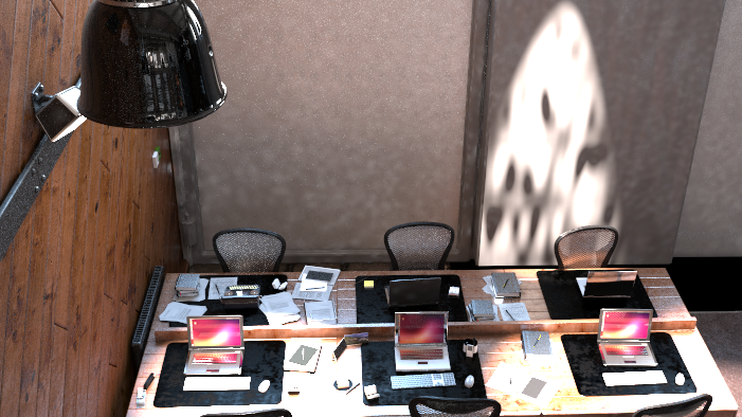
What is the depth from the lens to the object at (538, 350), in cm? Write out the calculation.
Edges: (523, 348), (558, 348)
Actual size across the line of sight: about 25.5 cm
Size in the image = 558 - 523 = 35 px
Focal length: about 940 px
Distance from the camera = focal length * actual size / size in the image = 940 * 25.5 / 35 = 684.9 cm
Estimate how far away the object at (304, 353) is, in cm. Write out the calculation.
Edges: (285, 351), (320, 351)
Actual size across the line of sight: about 25.4 cm
Size in the image = 320 - 285 = 35 px
Distance from the camera = focal length * actual size / size in the image = 940 * 25.4 / 35 = 682.2 cm
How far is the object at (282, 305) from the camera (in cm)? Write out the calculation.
Edges: (258, 307), (300, 309)
Actual size across the line of sight: about 31.7 cm
Size in the image = sqrt((300 - 258)^2 + (309 - 307)^2) = 42 px
Distance from the camera = focal length * actual size / size in the image = 940 * 31.7 / 42 = 709.5 cm
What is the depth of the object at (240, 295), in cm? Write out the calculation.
Edges: (221, 298), (259, 295)
Actual size across the line of sight: about 29.8 cm
Size in the image = sqrt((259 - 221)^2 + (298 - 295)^2) = 38 px
Distance from the camera = focal length * actual size / size in the image = 940 * 29.8 / 38 = 737.2 cm
